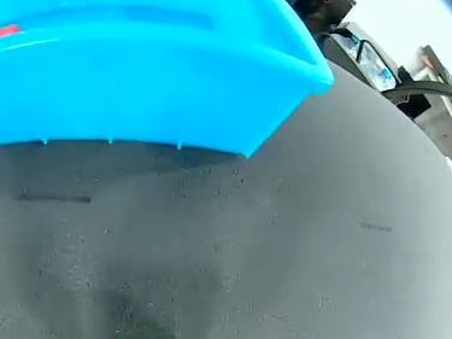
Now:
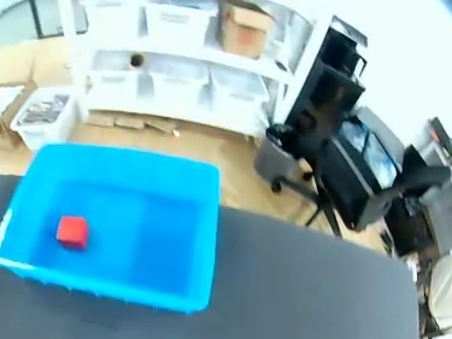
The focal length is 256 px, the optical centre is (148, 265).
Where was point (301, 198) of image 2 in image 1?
hidden
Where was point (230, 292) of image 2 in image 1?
[303, 122]
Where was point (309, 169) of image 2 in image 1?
hidden
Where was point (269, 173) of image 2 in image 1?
hidden
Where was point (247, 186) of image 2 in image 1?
hidden
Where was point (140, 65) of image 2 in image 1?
out of view
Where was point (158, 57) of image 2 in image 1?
out of view
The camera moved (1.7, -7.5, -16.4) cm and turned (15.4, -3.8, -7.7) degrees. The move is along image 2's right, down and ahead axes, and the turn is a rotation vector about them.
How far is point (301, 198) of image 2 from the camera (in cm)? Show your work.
Match in image 1: hidden, so can't triangulate
Depth by eye ≈ 119.5 cm
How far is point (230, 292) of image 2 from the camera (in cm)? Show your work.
Match in image 1: (303, 122)
Lens distortion: too large to triangulate
Depth by eye ≈ 29.8 cm
